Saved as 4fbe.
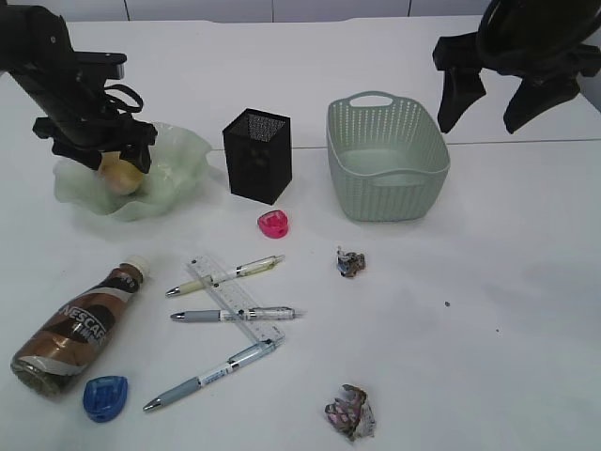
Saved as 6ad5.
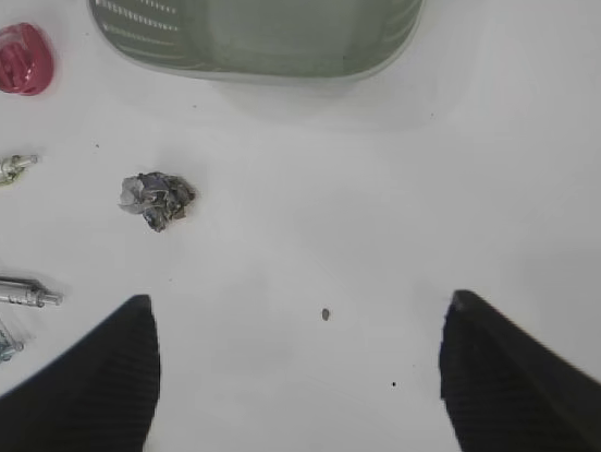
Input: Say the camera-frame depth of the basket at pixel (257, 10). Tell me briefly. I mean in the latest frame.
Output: I'd estimate 31.1 cm.
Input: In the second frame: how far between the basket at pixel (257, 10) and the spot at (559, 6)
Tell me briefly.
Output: The distance is about 17.0 cm.
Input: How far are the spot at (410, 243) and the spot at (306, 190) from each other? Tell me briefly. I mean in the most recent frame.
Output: It comes to 6.9 cm.
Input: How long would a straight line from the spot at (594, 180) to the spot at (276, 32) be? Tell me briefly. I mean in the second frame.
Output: About 20.1 cm.
